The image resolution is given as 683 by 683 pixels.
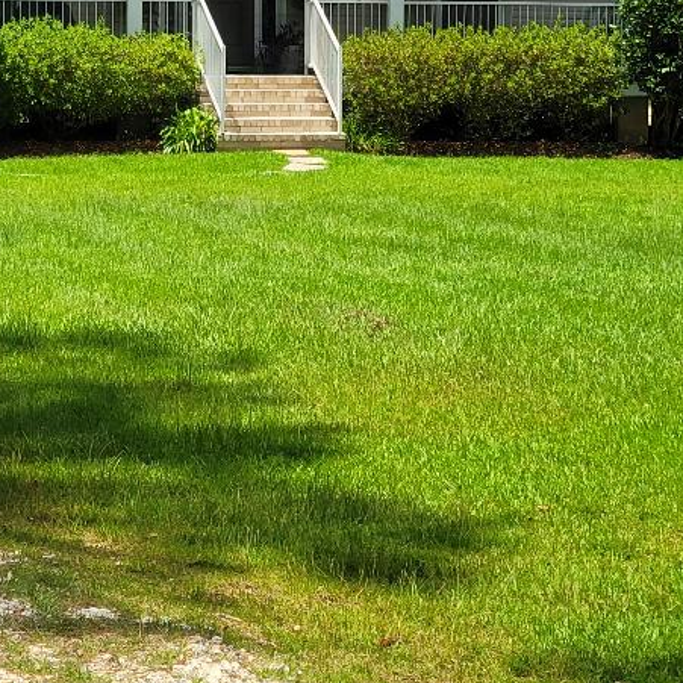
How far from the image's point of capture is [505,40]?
21.2 metres

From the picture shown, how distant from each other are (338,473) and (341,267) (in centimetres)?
483

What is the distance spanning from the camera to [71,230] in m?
12.9

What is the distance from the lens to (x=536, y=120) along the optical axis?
2184cm

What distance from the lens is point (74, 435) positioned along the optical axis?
6.90 meters

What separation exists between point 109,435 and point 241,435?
1.68 feet

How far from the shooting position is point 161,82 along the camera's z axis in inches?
792

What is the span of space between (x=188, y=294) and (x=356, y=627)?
5.34m

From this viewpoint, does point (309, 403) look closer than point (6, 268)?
Yes

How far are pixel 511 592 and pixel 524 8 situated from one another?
19.9m

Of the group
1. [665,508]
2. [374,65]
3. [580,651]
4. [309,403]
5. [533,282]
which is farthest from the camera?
[374,65]

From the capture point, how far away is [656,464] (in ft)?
21.8

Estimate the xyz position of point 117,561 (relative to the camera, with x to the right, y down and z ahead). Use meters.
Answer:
(-0.68, 0.67, 5.44)

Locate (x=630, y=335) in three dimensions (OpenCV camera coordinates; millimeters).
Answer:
(1421, -36, 9059)

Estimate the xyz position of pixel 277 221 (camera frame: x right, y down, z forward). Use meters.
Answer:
(-0.48, -0.91, 13.62)

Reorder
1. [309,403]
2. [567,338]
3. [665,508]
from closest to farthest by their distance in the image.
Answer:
[665,508]
[309,403]
[567,338]

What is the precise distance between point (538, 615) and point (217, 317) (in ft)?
15.2

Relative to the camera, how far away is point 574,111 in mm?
21469

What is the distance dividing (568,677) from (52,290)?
612 centimetres

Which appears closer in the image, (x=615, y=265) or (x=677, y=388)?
(x=677, y=388)

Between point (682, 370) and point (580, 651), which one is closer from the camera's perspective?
point (580, 651)

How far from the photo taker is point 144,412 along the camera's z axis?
7.32m

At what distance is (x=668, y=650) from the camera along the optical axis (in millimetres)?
4805
